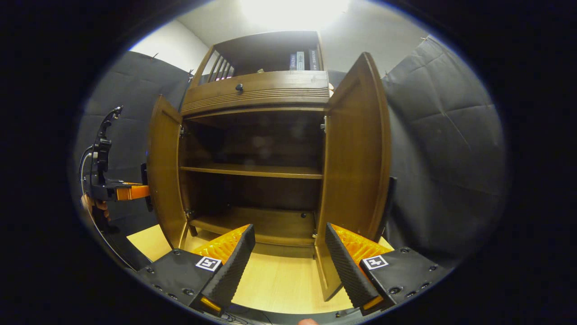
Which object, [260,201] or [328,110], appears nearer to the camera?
[328,110]

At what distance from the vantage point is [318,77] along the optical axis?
1.249 feet

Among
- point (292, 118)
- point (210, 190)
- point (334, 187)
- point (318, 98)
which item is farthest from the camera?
point (210, 190)

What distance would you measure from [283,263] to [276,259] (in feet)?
0.116

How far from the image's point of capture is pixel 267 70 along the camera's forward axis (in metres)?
0.718

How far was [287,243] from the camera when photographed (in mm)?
438

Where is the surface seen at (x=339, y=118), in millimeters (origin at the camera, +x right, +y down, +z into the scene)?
(100, -108, 261)

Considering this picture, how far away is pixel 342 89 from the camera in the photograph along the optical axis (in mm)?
212

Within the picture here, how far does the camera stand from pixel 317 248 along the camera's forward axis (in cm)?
40.5

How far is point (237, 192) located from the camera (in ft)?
2.547

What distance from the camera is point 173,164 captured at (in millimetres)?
391

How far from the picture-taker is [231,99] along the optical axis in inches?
15.94

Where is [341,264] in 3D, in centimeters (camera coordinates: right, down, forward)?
(3.9, 8.3, 7.9)

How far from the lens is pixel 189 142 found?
477 millimetres

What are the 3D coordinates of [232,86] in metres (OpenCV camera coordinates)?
(-0.197, -0.312, 0.406)

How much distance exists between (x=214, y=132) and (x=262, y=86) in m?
0.402

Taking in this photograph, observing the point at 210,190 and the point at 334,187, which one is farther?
the point at 210,190

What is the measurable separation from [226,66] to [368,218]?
3.557ft

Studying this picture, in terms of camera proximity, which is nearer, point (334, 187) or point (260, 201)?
point (334, 187)

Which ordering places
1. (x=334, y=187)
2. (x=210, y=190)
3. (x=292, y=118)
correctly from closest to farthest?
(x=334, y=187)
(x=292, y=118)
(x=210, y=190)

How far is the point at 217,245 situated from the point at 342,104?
0.957 ft

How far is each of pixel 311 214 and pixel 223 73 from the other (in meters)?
1.063

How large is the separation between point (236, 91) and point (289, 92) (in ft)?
0.586
